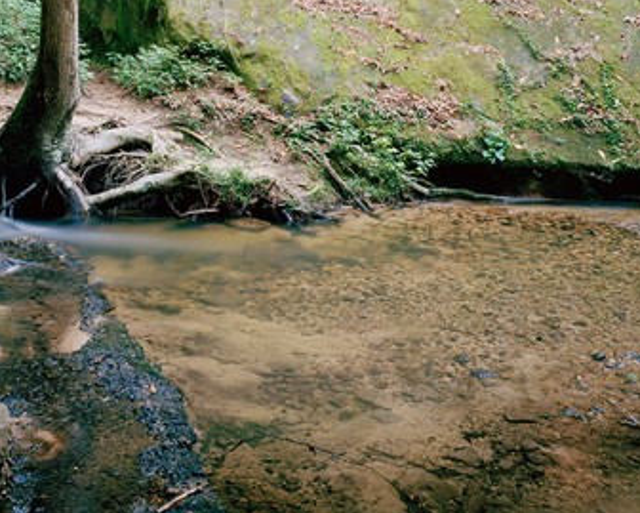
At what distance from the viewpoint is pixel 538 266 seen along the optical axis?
26.2 feet

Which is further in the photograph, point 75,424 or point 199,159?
point 199,159

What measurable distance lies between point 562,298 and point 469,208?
3399 mm

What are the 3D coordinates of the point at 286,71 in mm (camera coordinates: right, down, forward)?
(-451, -2455, 10791)

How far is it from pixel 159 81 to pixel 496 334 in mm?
6142

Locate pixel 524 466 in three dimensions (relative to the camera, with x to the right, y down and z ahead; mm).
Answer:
(990, 1024, 4233)

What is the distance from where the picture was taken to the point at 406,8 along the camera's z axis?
473 inches

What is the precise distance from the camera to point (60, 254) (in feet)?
22.6

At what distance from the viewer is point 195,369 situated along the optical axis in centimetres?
489

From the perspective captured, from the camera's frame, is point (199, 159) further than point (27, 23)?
No

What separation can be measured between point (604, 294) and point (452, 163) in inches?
155

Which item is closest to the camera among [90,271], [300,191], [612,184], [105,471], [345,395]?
[105,471]

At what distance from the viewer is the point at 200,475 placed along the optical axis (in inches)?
144

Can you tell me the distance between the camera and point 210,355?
5.14 m

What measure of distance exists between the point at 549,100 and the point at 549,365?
6.95 metres

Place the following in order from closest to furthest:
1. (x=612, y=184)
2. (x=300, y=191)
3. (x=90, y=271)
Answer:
(x=90, y=271), (x=300, y=191), (x=612, y=184)

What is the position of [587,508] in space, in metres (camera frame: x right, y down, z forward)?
(1.19, 1.13, 3.93)

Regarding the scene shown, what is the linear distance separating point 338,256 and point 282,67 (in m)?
3.91

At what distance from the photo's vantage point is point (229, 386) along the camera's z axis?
473cm

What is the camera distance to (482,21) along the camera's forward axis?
12147 millimetres

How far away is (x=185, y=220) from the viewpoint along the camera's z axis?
863cm

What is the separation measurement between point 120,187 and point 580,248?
479 cm

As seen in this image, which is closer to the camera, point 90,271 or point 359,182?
point 90,271
